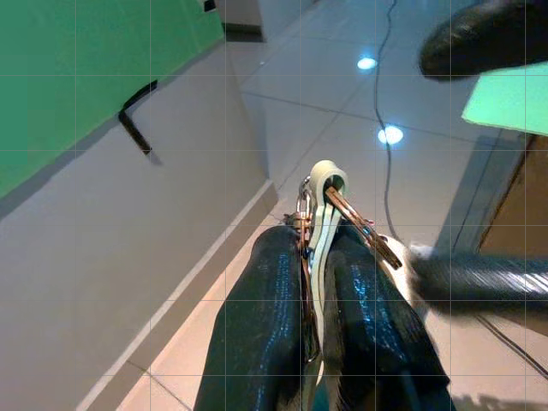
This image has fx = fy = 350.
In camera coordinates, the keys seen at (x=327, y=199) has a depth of 0.089 meters.
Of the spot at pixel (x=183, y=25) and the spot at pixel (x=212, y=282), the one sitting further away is the spot at pixel (x=212, y=282).
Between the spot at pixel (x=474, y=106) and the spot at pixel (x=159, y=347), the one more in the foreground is the spot at pixel (x=474, y=106).
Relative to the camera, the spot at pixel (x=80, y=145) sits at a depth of 0.540 meters.
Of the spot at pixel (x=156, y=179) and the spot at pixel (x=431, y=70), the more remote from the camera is the spot at pixel (x=156, y=179).
